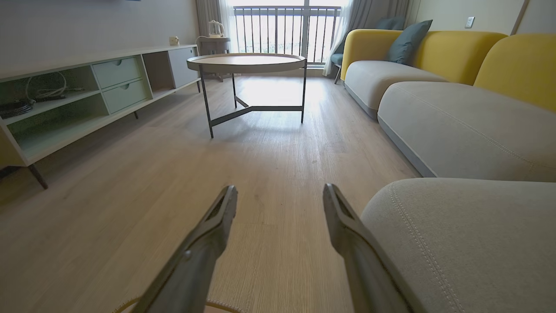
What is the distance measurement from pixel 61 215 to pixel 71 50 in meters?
1.15

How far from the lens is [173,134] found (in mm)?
1511

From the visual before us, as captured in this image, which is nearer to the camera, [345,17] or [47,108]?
[47,108]

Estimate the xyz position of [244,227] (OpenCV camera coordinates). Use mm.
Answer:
(-122, 262, 779)

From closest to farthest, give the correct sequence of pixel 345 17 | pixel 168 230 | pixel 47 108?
pixel 168 230 → pixel 47 108 → pixel 345 17

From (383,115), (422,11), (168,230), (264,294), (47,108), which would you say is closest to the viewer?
(264,294)

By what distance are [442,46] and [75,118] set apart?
8.522 feet

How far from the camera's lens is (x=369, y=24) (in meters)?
2.86

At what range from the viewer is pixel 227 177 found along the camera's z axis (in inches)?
41.30

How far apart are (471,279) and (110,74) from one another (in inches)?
69.69

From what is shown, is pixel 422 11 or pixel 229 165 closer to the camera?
pixel 229 165

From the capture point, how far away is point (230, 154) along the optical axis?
4.103 feet

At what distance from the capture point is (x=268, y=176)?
1050 millimetres

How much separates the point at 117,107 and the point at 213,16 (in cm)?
222.4

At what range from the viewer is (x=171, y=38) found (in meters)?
2.17

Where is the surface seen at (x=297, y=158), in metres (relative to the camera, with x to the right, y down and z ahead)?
(0.110, 0.016, 1.194)

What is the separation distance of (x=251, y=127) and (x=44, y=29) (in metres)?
1.35

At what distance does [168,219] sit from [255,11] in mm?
3229

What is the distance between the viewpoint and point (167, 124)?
5.497 ft

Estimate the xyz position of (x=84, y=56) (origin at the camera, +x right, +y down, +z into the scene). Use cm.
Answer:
(-125.1, -63.4, 132.9)

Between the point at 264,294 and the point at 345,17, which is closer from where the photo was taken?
the point at 264,294

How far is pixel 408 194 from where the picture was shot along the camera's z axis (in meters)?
0.40

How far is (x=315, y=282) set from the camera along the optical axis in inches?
23.72
